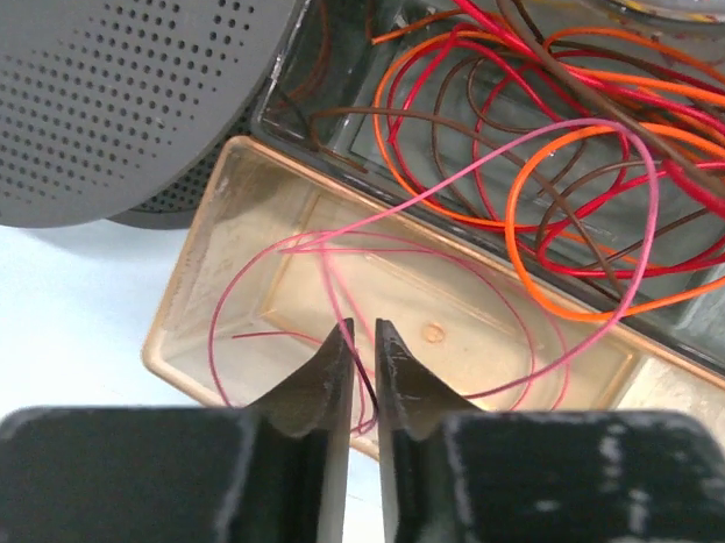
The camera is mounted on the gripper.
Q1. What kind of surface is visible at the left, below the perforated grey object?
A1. It's a plain, pale white or light bluish surface.

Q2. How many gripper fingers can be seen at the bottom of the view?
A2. Two

Q3. What depth would a depth sensor at the camera report for the amber tray located at (x=190, y=318), in millimetres? Reply in plain English.
A3. I'd estimate 153 mm.

Q4. Which object lies further away from the lens, the point at (x=218, y=462) or the point at (x=257, y=254)? Reply in plain English.
A4. The point at (x=257, y=254) sits farther back.

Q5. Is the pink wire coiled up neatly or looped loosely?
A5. It's looped loosely, with strands crossing each other.

Q6. Along the viewing direction, how far away is the point at (x=25, y=263), in millimetres? Reply in plain English.
A6. Somewhere near 231 mm.

Q7. Tell me how far into the scene the point at (x=136, y=227) sits, measured from the camera. (Unit: millimetres) Reply in plain English.
A7. It's 210 mm away.

